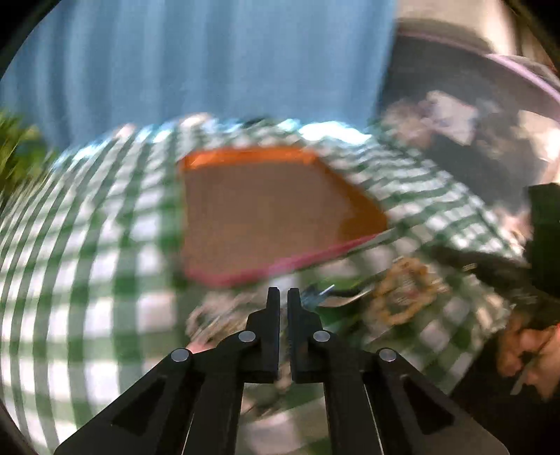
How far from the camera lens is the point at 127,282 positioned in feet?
0.511

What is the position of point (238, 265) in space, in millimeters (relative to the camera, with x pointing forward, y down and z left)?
(195, 27, 39)

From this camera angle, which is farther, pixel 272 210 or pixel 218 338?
pixel 272 210

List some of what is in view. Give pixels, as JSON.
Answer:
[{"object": "brown bead bracelet", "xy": [403, 298]}]

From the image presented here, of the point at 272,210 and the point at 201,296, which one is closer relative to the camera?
the point at 201,296

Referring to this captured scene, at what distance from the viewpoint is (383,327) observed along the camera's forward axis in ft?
0.543

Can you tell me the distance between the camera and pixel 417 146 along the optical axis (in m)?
0.510

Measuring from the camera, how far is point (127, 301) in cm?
14.4

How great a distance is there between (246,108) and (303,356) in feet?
1.740

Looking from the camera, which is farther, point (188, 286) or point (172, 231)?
point (172, 231)

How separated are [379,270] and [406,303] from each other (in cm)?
4.7

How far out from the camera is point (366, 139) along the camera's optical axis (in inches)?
22.21

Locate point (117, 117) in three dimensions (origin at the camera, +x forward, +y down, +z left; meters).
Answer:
(0.368, -0.306, 0.418)

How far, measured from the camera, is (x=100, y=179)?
0.263 m

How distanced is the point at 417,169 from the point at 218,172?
0.497 meters

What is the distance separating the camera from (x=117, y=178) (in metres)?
0.268

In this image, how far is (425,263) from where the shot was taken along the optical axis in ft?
0.746

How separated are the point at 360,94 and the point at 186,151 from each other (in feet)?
1.643
